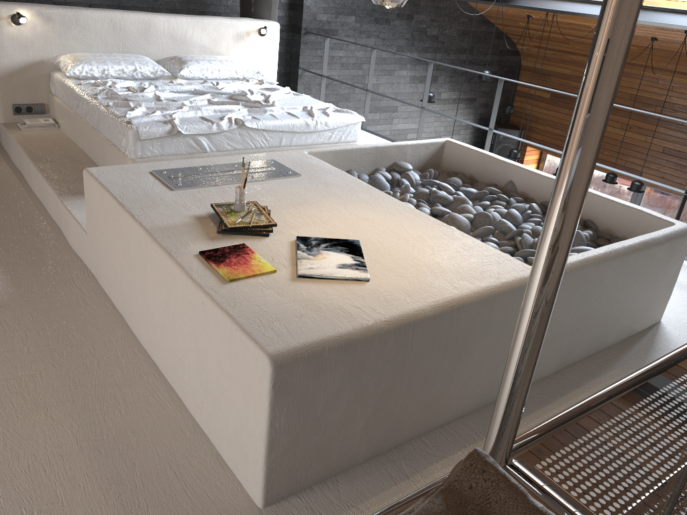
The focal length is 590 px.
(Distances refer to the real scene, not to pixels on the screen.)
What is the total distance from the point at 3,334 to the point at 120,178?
87 cm

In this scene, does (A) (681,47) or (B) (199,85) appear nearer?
(B) (199,85)

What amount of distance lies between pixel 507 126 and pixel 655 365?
33.8ft

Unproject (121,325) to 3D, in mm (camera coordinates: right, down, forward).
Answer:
(-1028, 321, 2758)

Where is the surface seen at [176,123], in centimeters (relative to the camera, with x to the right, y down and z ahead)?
(-104, -83, 372)

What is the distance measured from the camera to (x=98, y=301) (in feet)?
9.61

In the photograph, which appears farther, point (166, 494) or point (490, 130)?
point (490, 130)

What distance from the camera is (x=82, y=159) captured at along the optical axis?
4.23 meters

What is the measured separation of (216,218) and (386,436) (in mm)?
1141

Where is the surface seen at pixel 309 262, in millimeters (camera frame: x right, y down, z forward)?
(-126, 23, 2209)

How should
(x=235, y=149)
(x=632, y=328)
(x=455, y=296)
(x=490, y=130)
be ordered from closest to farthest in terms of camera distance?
(x=455, y=296), (x=632, y=328), (x=235, y=149), (x=490, y=130)

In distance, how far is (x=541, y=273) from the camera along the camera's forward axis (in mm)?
433

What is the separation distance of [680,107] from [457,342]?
26.5 feet

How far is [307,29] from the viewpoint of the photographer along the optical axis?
303 inches

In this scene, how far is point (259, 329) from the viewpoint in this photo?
1.79 metres

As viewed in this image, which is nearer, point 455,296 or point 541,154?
point 455,296

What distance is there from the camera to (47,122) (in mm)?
4806

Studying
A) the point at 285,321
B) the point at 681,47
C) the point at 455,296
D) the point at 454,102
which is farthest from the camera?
the point at 454,102

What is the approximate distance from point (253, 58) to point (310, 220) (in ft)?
12.7

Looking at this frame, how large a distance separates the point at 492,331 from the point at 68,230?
8.09 ft

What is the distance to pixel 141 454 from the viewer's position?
206 centimetres

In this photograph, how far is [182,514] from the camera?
1.85m

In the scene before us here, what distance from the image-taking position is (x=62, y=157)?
13.8 ft
